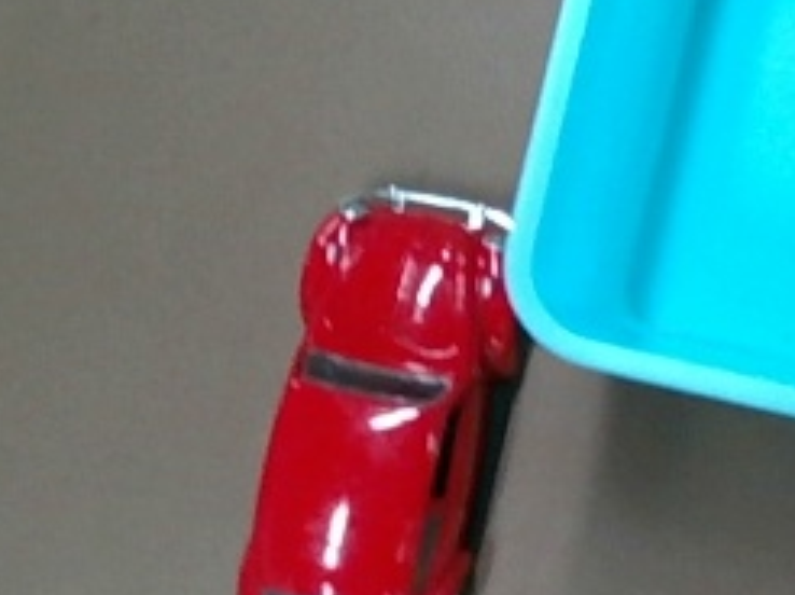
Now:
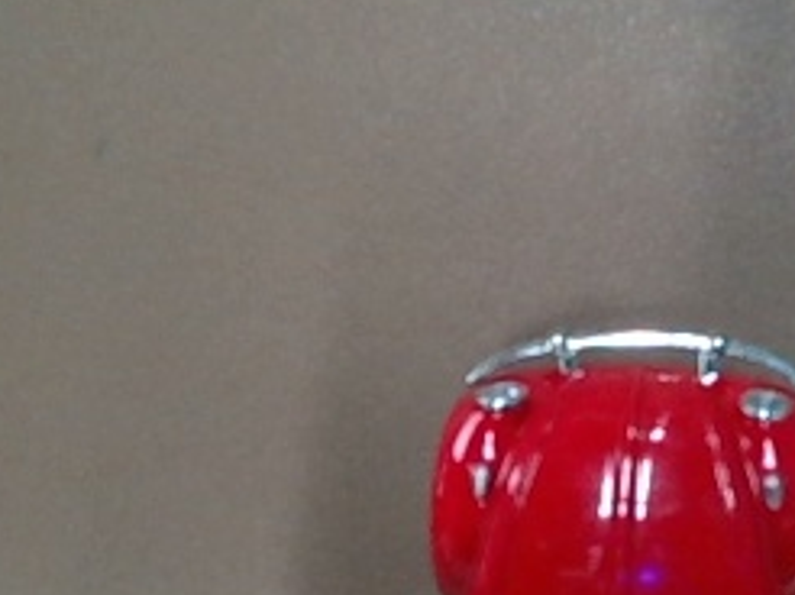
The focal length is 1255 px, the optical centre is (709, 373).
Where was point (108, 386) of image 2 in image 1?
[76, 158]
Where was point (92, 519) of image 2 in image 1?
[54, 233]
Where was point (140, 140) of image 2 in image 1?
[118, 18]
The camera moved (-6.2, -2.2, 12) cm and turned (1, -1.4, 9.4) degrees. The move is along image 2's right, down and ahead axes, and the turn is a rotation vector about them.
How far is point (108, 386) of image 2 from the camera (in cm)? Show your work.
Same point in image 1: (76, 158)
Lens distortion: small
With the camera's turn undone = (76, 158) rotated by (-1, 1.4, -9.4) degrees = (91, 285)
Disparity in y = 285 - 386 = -101 px
Pixels from centre = 285 - 373 = -88 px
Depth = (focal length * move down - pixels from centre * move ahead) / disparity = (1255 * (-2.2) - (-88) * 12) / (-101) = (-2761 - (-1056)) / (-101) = -1705 / (-101) = 16.9 cm
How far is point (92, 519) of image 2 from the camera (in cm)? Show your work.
Same point in image 1: (54, 233)
Lens distortion: small
With the camera's turn undone = (54, 233) rotated by (-1, 1.4, -9.4) degrees = (81, 361)
Disparity in y = 361 - 519 = -158 px
Pixels from centre = 361 - 373 = -12 px
Depth = (focal length * move down - pixels from centre * move ahead) / disparity = (1255 * (-2.2) - (-12) * 12) / (-158) = (-2761 - (-144)) / (-158) = -2617 / (-158) = 16.6 cm
